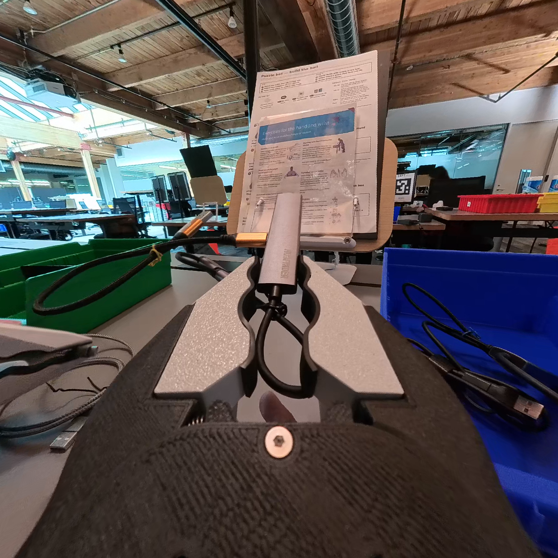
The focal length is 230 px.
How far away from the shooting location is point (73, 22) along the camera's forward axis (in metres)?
3.403

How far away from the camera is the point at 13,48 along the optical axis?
12.095 feet

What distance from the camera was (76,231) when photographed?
420.5cm

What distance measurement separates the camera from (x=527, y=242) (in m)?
3.888

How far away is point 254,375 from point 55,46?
20.142 feet

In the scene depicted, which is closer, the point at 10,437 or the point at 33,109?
the point at 10,437

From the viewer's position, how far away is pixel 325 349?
0.075 m

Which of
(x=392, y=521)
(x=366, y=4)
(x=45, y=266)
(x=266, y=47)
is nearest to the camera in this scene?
(x=392, y=521)

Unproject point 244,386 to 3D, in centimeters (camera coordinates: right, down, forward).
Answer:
(-1.1, 3.4, 7.4)

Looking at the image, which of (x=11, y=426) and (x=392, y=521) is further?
(x=11, y=426)

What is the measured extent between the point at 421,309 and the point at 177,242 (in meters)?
0.307

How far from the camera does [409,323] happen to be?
1.121 ft

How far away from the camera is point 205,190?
2052 mm

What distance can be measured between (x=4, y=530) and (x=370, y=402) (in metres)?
0.231

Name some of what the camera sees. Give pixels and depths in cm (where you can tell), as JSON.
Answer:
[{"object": "grey USB hub", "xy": [282, 229], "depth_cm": 15.4}, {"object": "document stand", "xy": [386, 198], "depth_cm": 43.8}, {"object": "black USB cable", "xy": [483, 380]}, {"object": "gold plug", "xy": [251, 239], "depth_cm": 15.6}, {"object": "blue bin", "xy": [452, 286], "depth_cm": 33.6}, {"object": "black braided cable", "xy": [90, 280]}]

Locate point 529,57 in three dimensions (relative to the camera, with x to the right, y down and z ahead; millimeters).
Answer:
(4539, -4018, 4239)

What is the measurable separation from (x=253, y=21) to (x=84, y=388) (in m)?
1.082

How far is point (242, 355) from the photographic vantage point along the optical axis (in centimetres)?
7.3
